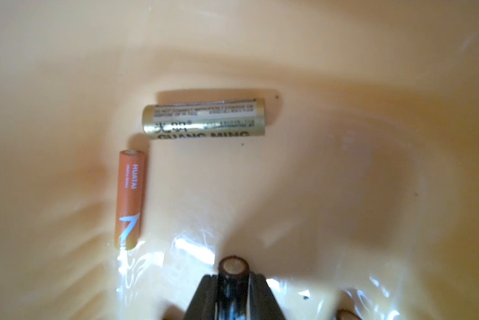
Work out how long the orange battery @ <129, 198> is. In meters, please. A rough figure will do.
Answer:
around 0.05 m
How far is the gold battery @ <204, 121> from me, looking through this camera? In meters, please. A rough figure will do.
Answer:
around 0.08 m
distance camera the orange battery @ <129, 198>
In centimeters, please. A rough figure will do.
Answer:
around 10 cm
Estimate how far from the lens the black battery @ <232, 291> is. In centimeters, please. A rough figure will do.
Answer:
around 8 cm
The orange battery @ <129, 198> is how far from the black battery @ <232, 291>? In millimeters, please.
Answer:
around 56 mm
